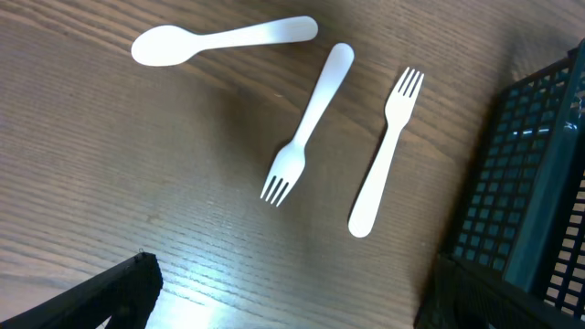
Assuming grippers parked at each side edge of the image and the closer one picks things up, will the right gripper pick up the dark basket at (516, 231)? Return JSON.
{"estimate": "yes"}
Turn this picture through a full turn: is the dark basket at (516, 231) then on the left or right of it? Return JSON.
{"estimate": "right"}
